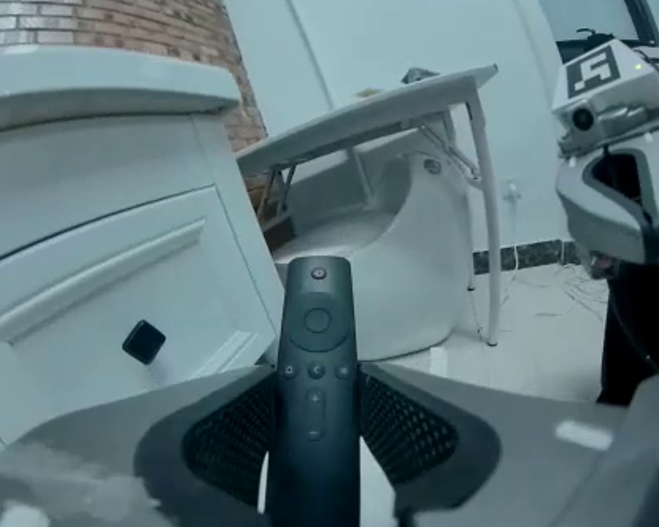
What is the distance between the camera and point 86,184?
130mm

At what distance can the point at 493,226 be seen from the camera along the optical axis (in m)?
0.533

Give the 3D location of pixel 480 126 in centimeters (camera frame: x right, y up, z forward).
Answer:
(36.4, 31.4, 46.8)

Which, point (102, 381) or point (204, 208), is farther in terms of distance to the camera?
point (204, 208)

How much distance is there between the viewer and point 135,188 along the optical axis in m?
0.170

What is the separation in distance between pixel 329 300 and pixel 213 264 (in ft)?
0.605

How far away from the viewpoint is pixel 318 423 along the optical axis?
0.092 m

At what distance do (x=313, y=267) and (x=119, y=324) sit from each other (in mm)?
169

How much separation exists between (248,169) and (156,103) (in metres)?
0.458

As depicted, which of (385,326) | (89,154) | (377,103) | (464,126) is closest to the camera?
(89,154)

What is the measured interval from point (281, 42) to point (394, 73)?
602 mm

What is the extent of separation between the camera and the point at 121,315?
0.153m

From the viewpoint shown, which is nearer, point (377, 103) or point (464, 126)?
point (377, 103)

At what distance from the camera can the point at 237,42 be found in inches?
37.39

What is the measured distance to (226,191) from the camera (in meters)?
0.270

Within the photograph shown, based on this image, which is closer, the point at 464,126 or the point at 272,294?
the point at 272,294

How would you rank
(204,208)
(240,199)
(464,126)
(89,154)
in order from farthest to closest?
1. (464,126)
2. (240,199)
3. (204,208)
4. (89,154)

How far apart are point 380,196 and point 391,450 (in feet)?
2.742

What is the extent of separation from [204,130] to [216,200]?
9.2cm

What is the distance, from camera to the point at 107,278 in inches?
5.65

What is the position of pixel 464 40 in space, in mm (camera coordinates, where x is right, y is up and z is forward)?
(594, 909, 694)

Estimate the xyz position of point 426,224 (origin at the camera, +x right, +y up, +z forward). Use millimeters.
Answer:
(248, 96, 589)

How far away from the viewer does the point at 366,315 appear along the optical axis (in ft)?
2.116
